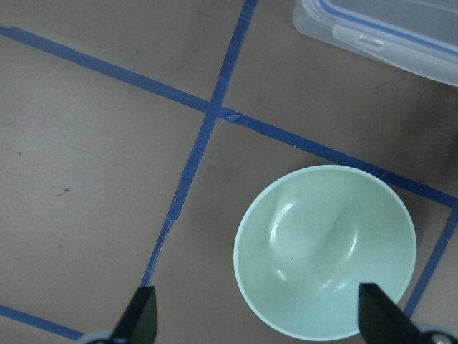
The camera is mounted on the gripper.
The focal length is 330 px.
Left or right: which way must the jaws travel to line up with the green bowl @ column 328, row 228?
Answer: right
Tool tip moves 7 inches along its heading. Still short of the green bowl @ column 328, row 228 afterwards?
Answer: No.
